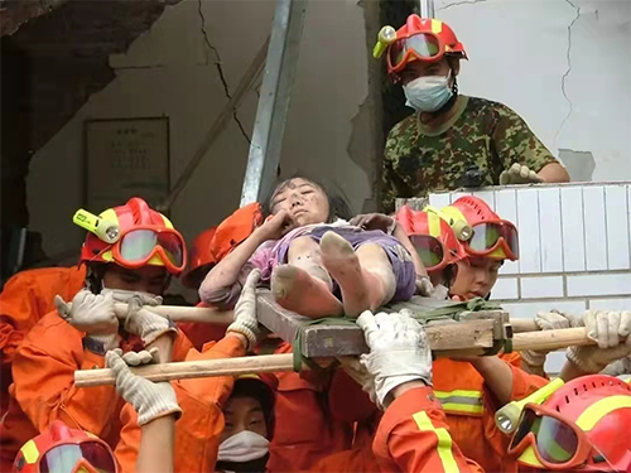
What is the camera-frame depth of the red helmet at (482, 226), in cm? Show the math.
Edges: (458, 240), (519, 240)
Actual span across the line of sight ≈ 22.7 cm
Apparent span = 519 − 458 = 61 px
Focal length ≈ 1060 px
Depth = focal length × actual span / apparent span = 1060 × 22.7 / 61 = 394.5 cm
